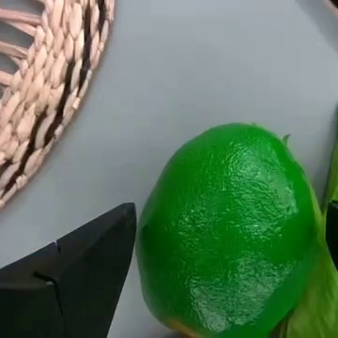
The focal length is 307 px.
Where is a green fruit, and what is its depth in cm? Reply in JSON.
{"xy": [229, 230], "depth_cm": 10.1}
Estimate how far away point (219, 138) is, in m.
0.112
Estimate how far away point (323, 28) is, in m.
0.159
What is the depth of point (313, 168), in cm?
15.7
